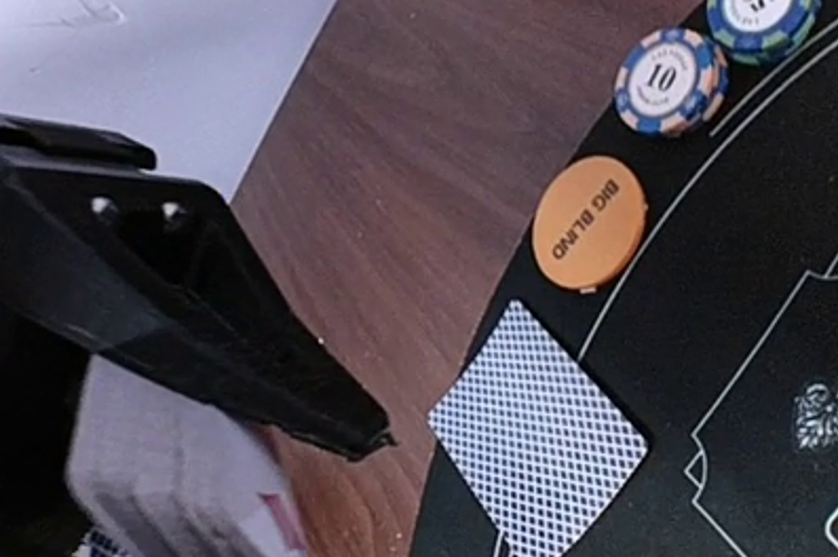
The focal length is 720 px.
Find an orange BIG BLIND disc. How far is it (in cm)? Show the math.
Location: (594, 205)
Edges: (560, 283), (620, 162)
Size in the image = √((620 − 560)² + (283 − 162)²) = 135 px
Real size ≈ 4.8 cm
Distance = focal length × real size ÷ size in the image = 720 × 4.8 ÷ 135 = 25.6 cm
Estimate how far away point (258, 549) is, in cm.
8.6
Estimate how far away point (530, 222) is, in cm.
27.2
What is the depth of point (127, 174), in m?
0.143
